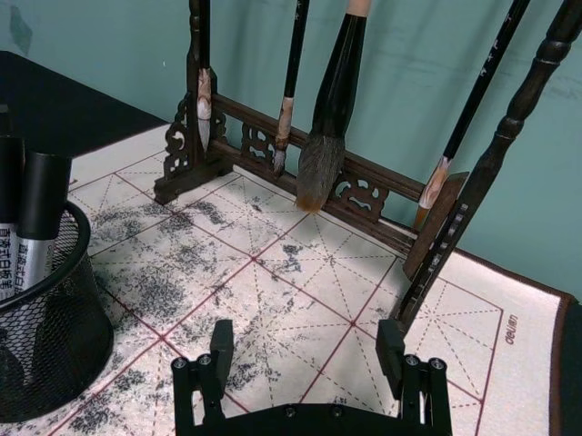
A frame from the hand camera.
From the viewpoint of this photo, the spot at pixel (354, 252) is 0.34 m away.
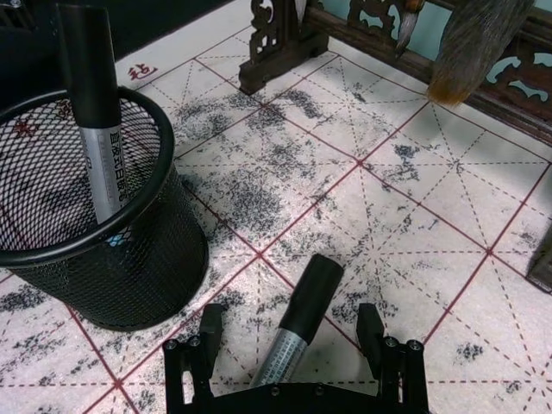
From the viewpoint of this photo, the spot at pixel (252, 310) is 0.19 m away.
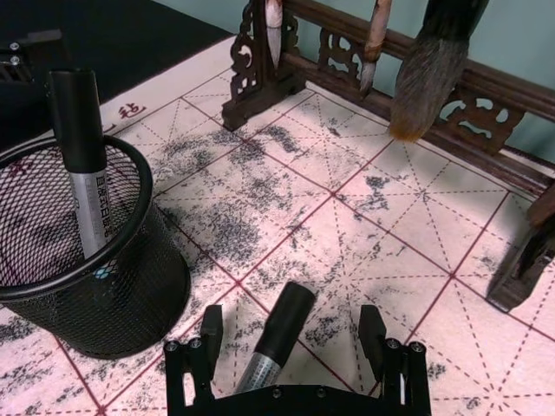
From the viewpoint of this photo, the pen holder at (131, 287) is 0.16 m away.
